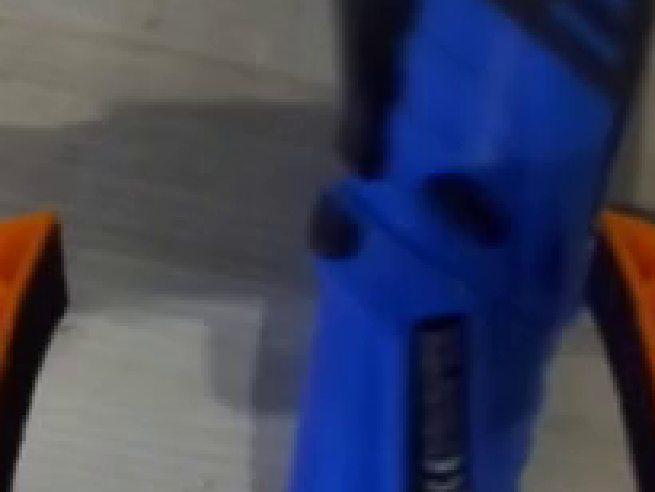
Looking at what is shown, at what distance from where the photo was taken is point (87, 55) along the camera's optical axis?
0.724 ft

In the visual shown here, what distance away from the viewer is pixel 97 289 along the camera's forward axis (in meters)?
0.239

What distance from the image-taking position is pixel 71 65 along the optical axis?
0.221 metres

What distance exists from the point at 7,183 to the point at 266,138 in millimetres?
52

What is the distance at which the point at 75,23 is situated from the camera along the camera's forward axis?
0.218 meters

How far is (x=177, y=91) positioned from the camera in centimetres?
22.4

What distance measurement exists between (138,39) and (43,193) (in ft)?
0.121

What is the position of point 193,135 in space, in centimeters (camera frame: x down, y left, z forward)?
(-2.2, 2.6, 22.7)

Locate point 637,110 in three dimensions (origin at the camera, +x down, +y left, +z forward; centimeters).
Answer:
(-2.6, -6.0, 22.7)

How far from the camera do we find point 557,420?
25.4 centimetres

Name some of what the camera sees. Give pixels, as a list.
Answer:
- screwdriver [490, 206]

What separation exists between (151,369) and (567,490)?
0.311ft

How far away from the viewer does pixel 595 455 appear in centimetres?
25.6

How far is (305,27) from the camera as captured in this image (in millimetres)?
219

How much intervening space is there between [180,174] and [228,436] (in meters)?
0.060
